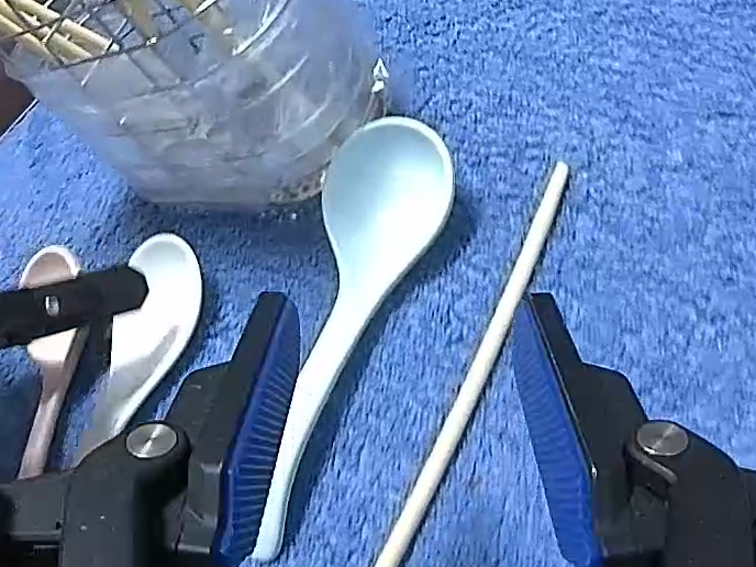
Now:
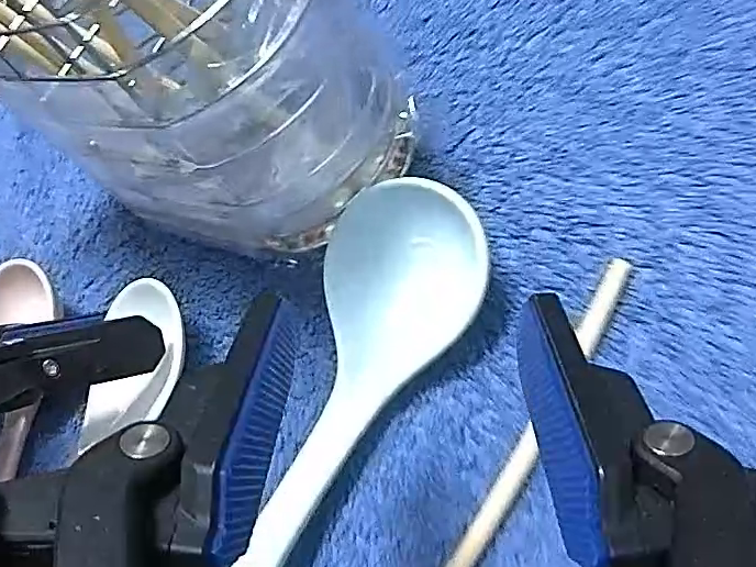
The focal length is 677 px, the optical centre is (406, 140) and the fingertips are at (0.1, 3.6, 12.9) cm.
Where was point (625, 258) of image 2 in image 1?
[566, 163]
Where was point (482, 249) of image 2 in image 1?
[449, 169]
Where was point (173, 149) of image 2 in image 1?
[193, 110]
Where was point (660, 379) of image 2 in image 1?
[606, 248]
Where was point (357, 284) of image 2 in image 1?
[352, 210]
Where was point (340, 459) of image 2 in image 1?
[346, 355]
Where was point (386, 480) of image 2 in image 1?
[389, 365]
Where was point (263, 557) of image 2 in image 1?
[287, 449]
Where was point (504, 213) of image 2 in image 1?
[465, 150]
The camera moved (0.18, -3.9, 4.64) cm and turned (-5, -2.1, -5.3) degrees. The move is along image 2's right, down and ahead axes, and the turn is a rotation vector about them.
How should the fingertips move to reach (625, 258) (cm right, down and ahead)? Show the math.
In image 1: (566, 163)
Lens distortion: small
Corrected for the turn = (566, 163) rotated by (5, 2.1, 5.3) degrees = (592, 120)
Parallax in y = 120 - 258 = -138 px
Pixels from centre = 120 - 140 = -20 px
Depth = (focal length · move down - pixels from centre · move ahead) / parallax = (677 · (-3.9) - (-20) · 4.64) / (-138) = (-2640.3 - (-92.8)) / (-138) = -2547.5 / (-138) = 18.5 cm
Right of the camera ≈ 6.3 cm
Down from the camera ≈ 3.4 cm
From the fingertips = (right, down, depth) - fingertips = (6.3, 3.4, 18.5) - (0.1, 3.6, 12.9) = (6.2, -0.2, 5.6) cm
Would the fingertips close on that exact spot? no
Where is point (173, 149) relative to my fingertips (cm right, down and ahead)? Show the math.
In image 1: (193, 110)
Lens distortion: small
Corrected for the turn = (193, 110) rotated by (5, 2.1, 5.3) degrees = (225, 33)
Parallax in y = 33 - 149 = -116 px
Pixels from centre = 33 - 140 = -107 px
Depth = (focal length · move down - pixels from centre · move ahead) / parallax = (677 · (-3.9) - (-107) · 4.64) / (-116) = (-2640.3 - (-496.48)) / (-116) = -2143.82 / (-116) = 18.5 cm
Right of the camera ≈ -6.6 cm
Down from the camera ≈ 0.3 cm
From the fingertips = (right, down, depth) - fingertips = (-6.6, 0.3, 18.5) - (0.1, 3.6, 12.9) = (-6.7, -3.3, 5.6) cm
Would the fingertips close on that exact spot? no
